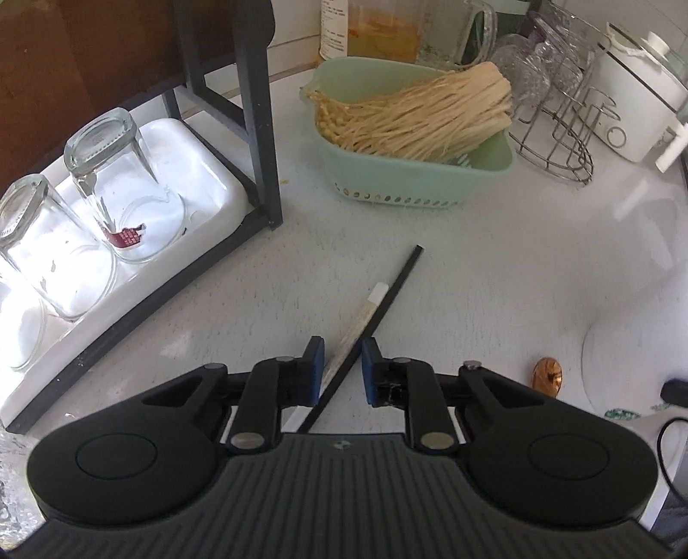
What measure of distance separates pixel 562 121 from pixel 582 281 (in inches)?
10.29

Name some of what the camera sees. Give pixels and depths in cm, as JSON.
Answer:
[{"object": "black chopstick", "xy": [389, 297], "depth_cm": 19.0}, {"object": "worktop", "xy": [495, 267], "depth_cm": 20.9}, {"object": "small copper spoon", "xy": [547, 375], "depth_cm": 16.2}, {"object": "pale chopstick", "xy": [366, 312], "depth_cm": 18.4}, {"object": "green basket", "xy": [413, 181], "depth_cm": 17.7}, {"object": "black rack", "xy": [258, 129], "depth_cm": 13.7}]

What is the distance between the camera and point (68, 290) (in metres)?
0.151

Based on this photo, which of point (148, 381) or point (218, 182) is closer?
point (148, 381)

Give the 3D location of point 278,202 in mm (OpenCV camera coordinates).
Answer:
(-39, -41, 189)

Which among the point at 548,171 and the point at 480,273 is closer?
the point at 480,273

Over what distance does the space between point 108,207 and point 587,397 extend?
1.083 ft

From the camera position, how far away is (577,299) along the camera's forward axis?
20.3cm

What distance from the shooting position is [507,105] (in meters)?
0.182

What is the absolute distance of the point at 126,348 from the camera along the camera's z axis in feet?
0.514

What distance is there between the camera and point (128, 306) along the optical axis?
0.153 metres

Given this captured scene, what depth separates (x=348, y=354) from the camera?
172 mm

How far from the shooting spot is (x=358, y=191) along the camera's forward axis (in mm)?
198

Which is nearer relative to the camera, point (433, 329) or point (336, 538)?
point (336, 538)

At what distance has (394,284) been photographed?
0.194 m

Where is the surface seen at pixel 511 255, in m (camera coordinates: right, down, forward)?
(0.124, -0.011, 0.216)

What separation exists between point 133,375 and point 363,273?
6.01 inches

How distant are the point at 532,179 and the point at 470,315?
17.2cm
